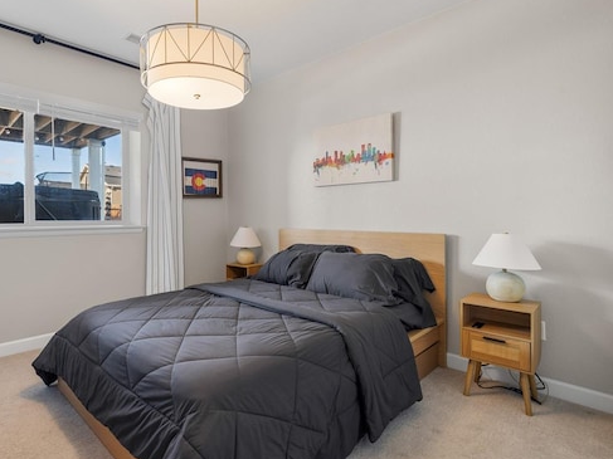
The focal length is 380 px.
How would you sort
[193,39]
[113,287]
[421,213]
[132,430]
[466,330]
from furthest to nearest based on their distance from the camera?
[113,287] → [421,213] → [466,330] → [193,39] → [132,430]

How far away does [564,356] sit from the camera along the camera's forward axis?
236cm

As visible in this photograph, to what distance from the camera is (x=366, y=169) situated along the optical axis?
3.15 metres

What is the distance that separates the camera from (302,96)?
366cm

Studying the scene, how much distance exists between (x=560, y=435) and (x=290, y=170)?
9.23ft

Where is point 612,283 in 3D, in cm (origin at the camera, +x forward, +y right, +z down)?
(221, 167, 30)

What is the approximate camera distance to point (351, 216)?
3.30 m

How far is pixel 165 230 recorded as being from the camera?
3.68m

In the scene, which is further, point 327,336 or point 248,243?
point 248,243

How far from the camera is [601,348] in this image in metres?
2.25

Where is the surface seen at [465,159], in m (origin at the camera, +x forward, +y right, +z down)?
(2.69, 1.08, -0.48)

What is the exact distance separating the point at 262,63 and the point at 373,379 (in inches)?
118

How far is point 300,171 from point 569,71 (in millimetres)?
2130

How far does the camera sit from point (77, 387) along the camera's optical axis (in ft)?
5.97

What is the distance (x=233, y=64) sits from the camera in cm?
178

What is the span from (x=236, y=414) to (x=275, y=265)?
1.87 metres

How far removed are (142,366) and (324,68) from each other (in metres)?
2.97

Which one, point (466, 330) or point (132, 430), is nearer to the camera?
point (132, 430)

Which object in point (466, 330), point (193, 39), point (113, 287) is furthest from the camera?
point (113, 287)

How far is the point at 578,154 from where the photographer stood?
228cm

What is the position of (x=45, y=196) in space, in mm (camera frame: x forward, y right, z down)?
(3120, -2257, -283)

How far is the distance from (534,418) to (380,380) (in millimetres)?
956

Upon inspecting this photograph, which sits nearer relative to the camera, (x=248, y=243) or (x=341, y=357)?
(x=341, y=357)
